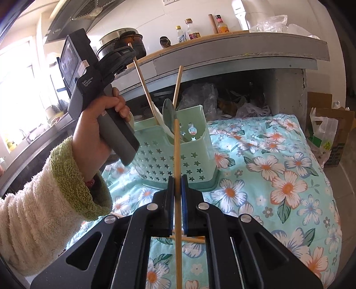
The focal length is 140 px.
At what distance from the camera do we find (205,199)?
0.728 feet

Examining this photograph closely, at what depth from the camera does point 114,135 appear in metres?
0.171

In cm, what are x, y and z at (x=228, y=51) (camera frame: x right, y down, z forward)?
(14.1, -26.0, 28.6)

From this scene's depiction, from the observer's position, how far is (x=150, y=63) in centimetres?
37.6

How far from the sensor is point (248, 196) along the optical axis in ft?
0.616

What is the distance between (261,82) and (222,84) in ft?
0.755

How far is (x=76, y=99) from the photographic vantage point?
0.123 meters

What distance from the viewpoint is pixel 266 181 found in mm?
193

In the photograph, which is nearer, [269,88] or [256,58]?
[256,58]

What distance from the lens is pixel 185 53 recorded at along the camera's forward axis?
1.075 ft

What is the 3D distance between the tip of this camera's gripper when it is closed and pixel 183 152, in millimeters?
86

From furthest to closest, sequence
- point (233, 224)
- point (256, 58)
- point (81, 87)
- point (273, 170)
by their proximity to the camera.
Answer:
1. point (256, 58)
2. point (273, 170)
3. point (81, 87)
4. point (233, 224)

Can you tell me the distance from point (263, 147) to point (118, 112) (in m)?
0.303

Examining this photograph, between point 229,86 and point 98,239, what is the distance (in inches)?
31.18

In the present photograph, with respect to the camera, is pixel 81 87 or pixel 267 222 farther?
pixel 267 222

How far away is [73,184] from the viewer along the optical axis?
13.3cm

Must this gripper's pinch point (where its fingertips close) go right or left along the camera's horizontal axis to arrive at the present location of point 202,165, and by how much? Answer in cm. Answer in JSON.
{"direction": "right", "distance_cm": 4.0}

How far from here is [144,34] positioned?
76.8 cm

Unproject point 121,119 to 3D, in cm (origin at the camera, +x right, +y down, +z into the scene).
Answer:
(-7.9, -3.8, 18.2)

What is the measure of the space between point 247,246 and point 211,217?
27 mm

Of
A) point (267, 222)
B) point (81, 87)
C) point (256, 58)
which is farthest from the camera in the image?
point (256, 58)

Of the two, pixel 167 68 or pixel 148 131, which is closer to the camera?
pixel 148 131

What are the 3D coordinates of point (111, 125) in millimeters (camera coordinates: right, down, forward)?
(-87, -28, 168)

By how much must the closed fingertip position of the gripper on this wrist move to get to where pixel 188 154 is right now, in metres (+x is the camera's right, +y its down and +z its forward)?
(0.017, -0.025, 0.081)

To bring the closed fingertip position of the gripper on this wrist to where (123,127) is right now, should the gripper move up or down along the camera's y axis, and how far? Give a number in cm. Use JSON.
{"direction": "up", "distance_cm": 6.5}

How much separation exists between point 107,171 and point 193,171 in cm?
29.3

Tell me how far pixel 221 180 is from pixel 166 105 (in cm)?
16.7
